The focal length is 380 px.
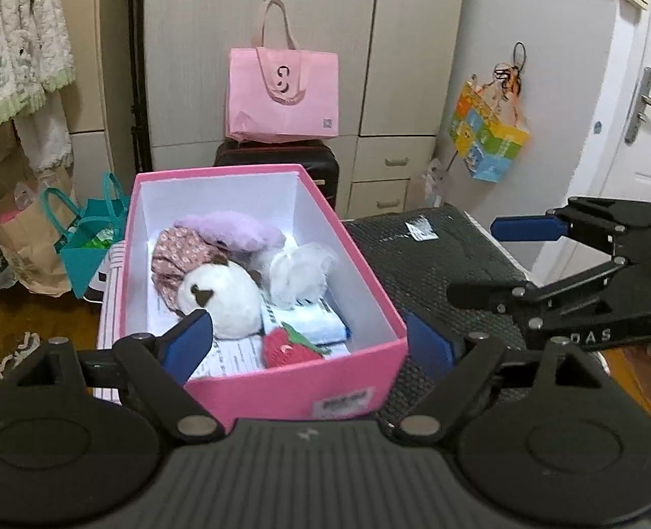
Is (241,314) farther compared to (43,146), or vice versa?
(43,146)

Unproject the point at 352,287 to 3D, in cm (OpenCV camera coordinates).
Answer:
(2.5, 2.2, 35.4)

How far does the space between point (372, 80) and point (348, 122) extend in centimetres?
17.0

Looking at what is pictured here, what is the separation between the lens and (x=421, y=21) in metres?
1.061

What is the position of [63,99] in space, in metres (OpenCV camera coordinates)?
(-0.860, -0.523, 0.937)

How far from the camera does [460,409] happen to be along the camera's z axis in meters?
0.066

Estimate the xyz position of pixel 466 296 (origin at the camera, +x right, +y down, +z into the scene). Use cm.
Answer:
(7.9, 1.9, 20.4)

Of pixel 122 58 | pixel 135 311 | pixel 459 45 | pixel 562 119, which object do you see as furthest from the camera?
pixel 459 45

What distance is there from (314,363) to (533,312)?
0.450 feet

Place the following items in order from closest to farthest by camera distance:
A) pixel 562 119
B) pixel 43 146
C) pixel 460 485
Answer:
1. pixel 460 485
2. pixel 562 119
3. pixel 43 146

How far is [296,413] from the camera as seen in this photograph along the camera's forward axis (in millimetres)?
280

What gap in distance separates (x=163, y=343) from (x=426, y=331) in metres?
0.089

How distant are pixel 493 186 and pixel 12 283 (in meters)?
1.640

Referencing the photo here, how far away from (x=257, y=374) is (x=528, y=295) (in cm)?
16.2

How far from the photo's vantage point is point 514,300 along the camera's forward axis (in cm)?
17.5

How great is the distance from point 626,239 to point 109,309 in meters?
0.469

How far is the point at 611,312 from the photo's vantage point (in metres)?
0.131

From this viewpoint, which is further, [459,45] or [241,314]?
[459,45]

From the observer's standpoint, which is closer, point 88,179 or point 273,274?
point 273,274

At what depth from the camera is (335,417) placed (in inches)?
12.09

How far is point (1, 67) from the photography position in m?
0.542

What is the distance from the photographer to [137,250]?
355 millimetres

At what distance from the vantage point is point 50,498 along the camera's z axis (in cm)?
3.5
